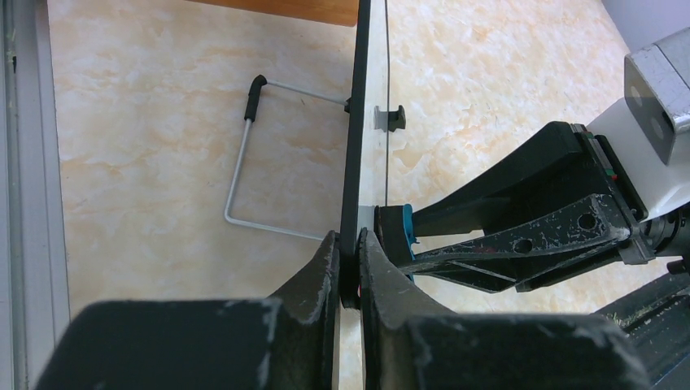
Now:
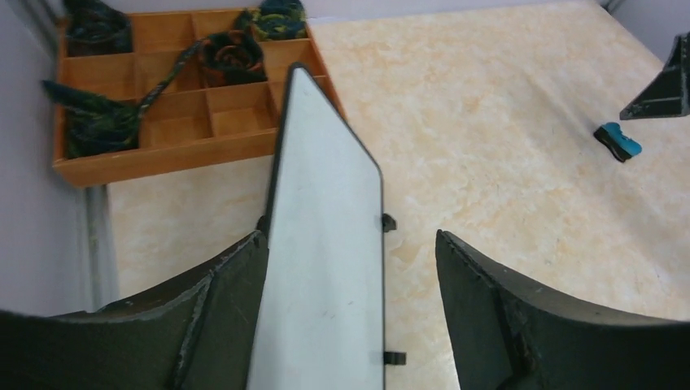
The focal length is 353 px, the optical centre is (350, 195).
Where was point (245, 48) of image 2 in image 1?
out of view
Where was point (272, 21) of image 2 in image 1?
out of view
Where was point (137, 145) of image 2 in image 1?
out of view
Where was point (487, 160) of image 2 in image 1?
[489, 90]
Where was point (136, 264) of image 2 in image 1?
[85, 90]
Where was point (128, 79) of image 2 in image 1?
out of view
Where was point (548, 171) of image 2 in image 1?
[538, 117]
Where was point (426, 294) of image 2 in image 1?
[424, 201]
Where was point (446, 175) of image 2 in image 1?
[451, 93]
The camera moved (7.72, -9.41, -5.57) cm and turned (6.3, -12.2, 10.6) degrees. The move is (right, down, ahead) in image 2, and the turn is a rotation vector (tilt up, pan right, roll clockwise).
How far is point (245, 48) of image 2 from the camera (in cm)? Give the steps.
Match in image 1: out of view, so can't triangulate
Estimated depth ≈ 50.6 cm
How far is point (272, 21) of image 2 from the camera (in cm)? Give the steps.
Match in image 1: out of view, so can't triangulate
Estimated depth ≈ 56.0 cm
